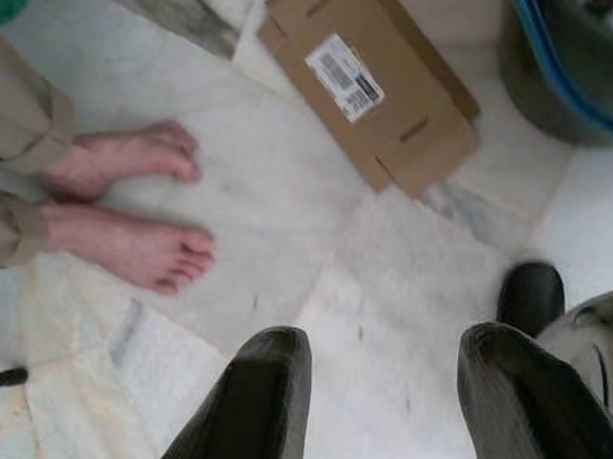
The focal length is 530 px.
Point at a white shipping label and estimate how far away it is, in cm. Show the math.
Position in the image: (343, 67)
Edges: (321, 45), (368, 109)
Size in pixels = sqrt((368 - 321)^2 + (109 - 45)^2) = 79 px
Real size: about 9.5 cm
Depth = focal length * real size / size in pixels = 530 * 9.5 / 79 = 63.7 cm
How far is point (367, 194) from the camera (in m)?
0.627
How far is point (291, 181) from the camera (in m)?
0.644
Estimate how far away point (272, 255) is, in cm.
65.7
